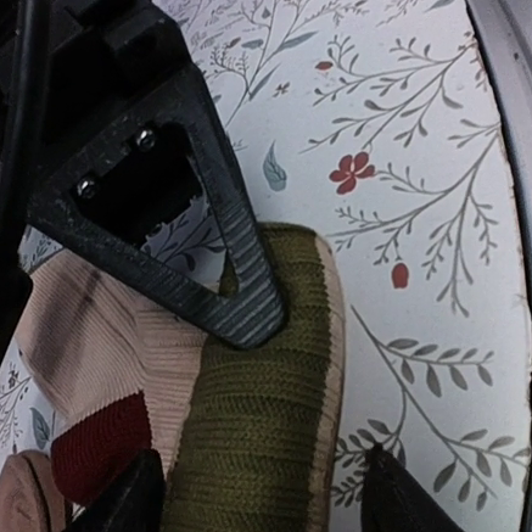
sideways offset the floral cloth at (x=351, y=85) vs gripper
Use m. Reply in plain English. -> It's 0.040 meters right.
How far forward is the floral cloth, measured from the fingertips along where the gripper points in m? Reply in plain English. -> Around 0.130 meters forward.
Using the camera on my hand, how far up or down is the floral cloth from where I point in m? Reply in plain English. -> 0.084 meters up in the tool frame.
